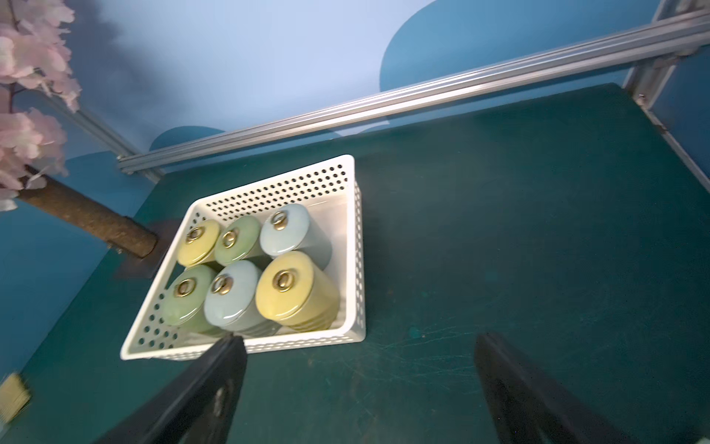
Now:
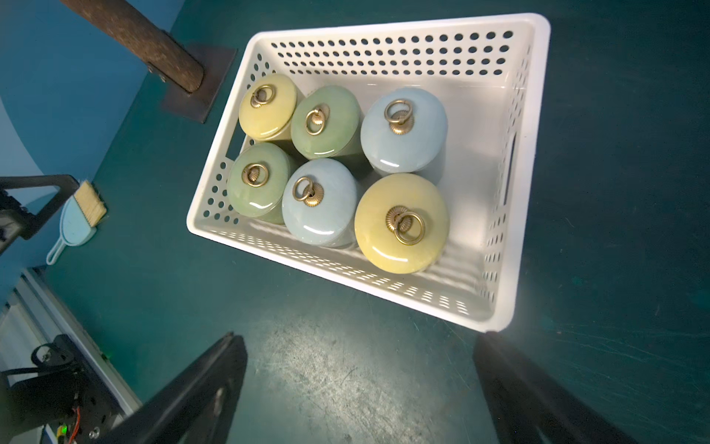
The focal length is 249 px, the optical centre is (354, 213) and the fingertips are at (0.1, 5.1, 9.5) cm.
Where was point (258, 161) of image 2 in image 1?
[188, 278]
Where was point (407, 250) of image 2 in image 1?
[286, 297]
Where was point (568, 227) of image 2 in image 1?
[409, 262]
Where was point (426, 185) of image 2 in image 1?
[299, 254]
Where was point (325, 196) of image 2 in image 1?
[234, 283]
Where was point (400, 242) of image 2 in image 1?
[280, 292]
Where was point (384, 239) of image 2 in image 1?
[271, 296]
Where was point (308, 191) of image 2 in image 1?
[222, 283]
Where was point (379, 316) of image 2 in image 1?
[297, 386]
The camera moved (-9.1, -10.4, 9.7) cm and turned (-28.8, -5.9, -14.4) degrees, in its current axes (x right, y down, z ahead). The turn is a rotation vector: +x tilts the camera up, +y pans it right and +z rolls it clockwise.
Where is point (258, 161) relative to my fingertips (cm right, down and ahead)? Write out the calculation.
Match in image 1: (188, 278)
Lens distortion: small, but non-square pixels can throw off triangulation
Depth ≈ 26.5 cm
Right of the camera ≈ -10.2 cm
Down from the camera ≈ -5.1 cm
Offset = (right, down, depth) - fingertips = (-10.2, -5.1, 26.5) - (0.1, 5.1, 9.5) = (-10.3, -10.2, 17.0) cm
Would closing now pinch that exact spot? no
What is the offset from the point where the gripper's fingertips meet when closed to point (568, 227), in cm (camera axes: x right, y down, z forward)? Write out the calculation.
Match in image 1: (409, 262)
Lens distortion: small
With the camera's turn undone = (409, 262) rotated by (28.8, 5.9, 14.4) degrees = (440, 151)
Shift in x = 440 - 568 = -128 px
Pixels from centre = 440 - 354 = 86 px
Depth = (focal length * move right - pixels from centre * move ahead) / shift = (249 * (-9.1) - 86 * 9.7) / (-128) = (-2265.9 - 834.2) / (-128) = -3100.1 / (-128) = 24.2 cm
Right of the camera = (x - centre x) * depth / focal length = (568 - 354) * 24.2 / 249 = 20.8 cm
Down from the camera = (y - centre y) * depth / focal length = (227 - 213) * 24.2 / 249 = 1.4 cm
Offset = (right, down, depth) - fingertips = (20.8, 1.4, 24.2) - (0.1, 5.1, 9.5) = (20.7, -3.7, 14.7) cm
Would closing now pinch that exact spot? no
